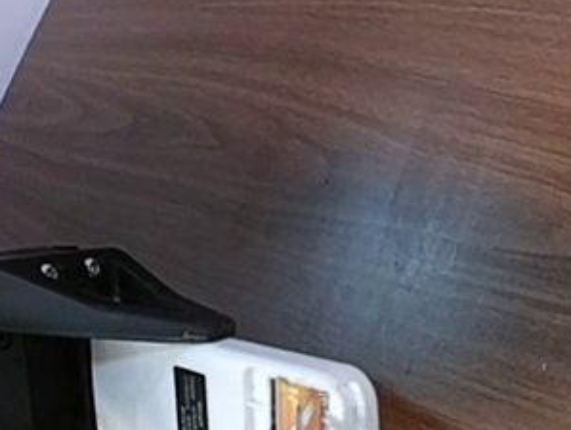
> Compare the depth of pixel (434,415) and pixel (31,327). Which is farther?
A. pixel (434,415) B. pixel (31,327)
A
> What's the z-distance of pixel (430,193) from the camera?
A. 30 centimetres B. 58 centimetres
A
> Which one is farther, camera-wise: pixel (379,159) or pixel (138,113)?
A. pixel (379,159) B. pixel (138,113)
B
